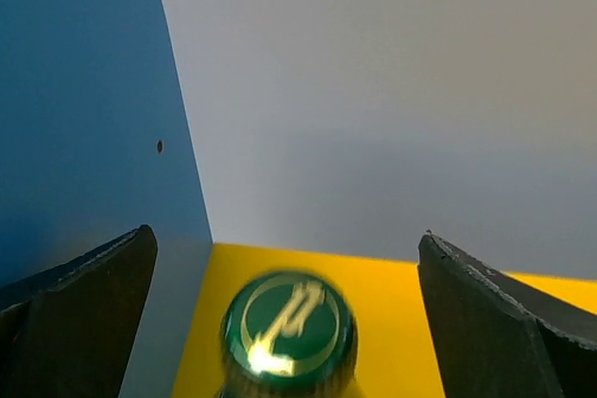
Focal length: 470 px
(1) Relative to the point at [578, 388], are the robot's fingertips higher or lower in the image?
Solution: Higher.
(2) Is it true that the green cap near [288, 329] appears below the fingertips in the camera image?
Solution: Yes.
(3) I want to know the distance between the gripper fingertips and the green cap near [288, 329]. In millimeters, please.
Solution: 62 mm.
